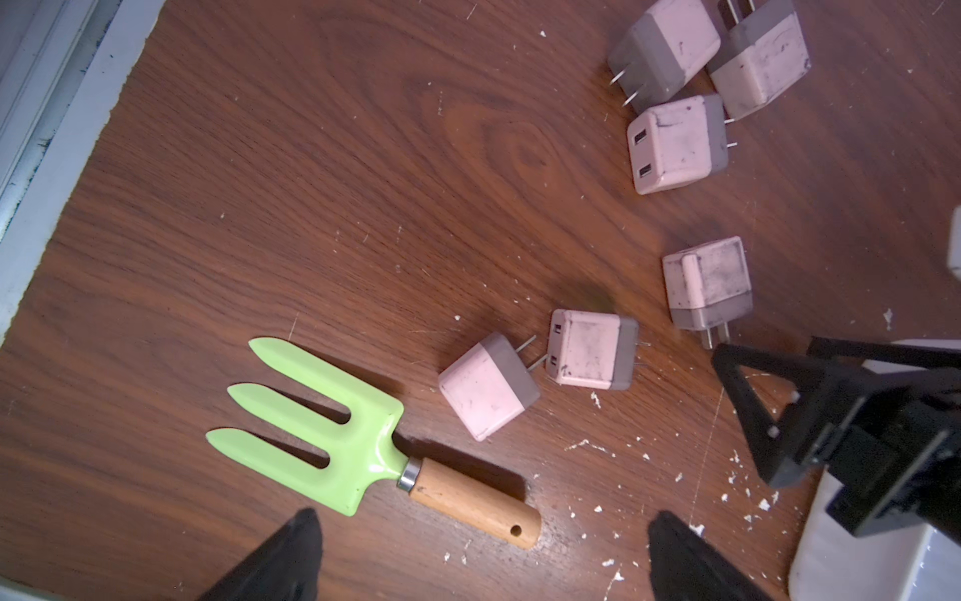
With 16 cm more along my pointing direction, would I still be short of the green fork at 368,460?
A: Yes
B: No

B: No

Is the gripper to the left of the green fork at 368,460 in the image?
A: No
B: Yes

A: No

